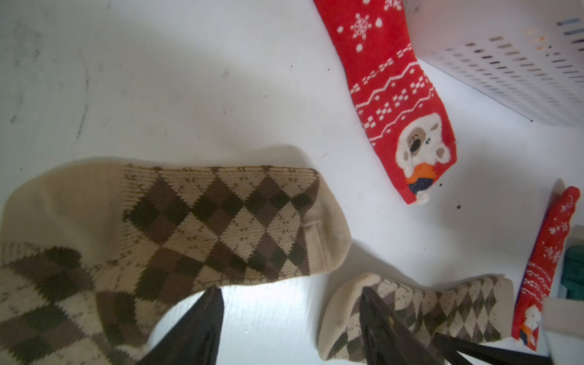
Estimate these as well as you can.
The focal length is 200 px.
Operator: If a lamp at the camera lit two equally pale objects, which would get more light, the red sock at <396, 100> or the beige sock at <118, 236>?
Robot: The beige sock
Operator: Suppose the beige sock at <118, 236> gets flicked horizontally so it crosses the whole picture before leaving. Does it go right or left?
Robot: Right
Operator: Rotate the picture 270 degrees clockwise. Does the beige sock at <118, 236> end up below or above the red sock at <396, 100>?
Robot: Below
